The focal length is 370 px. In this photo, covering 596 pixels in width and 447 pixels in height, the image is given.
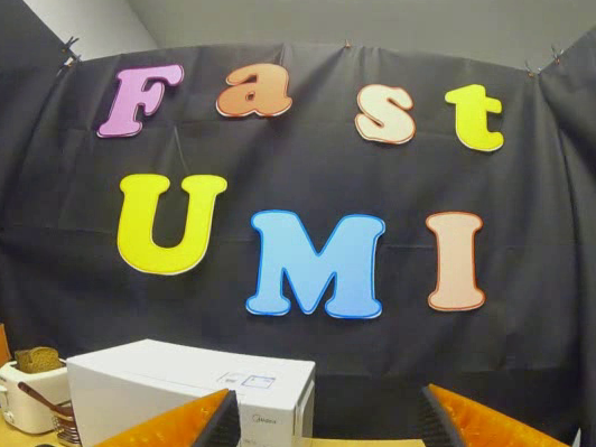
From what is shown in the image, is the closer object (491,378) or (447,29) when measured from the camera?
(491,378)

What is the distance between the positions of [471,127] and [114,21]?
2699 mm

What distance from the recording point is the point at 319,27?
2.447 meters

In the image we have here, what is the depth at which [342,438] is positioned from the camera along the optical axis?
0.780 metres

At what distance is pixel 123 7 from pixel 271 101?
2.326 m

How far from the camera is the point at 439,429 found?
0.108 metres

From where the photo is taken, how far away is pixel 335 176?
3.208ft

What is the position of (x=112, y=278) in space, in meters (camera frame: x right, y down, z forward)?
(-0.536, 0.169, 0.929)

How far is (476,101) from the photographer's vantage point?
3.327 ft

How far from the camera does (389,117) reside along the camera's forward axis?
102.7 cm

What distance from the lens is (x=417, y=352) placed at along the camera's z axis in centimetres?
82.6

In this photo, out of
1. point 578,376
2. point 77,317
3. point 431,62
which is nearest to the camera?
point 578,376

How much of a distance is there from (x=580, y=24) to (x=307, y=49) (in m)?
2.406

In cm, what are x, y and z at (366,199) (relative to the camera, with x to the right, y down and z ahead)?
(18.3, -7.2, 94.9)

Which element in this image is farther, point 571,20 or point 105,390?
point 571,20

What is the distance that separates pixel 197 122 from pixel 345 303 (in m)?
0.759

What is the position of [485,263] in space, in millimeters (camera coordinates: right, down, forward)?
(497, 117, 860)

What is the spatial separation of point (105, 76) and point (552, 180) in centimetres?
161.8

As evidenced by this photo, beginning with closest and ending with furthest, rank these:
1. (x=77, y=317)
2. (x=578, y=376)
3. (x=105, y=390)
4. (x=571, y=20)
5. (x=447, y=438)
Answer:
(x=447, y=438) → (x=105, y=390) → (x=578, y=376) → (x=77, y=317) → (x=571, y=20)

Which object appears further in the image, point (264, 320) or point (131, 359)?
point (264, 320)

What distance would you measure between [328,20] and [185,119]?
6.502ft

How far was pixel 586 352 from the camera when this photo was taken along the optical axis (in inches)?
24.95

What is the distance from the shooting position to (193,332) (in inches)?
35.18
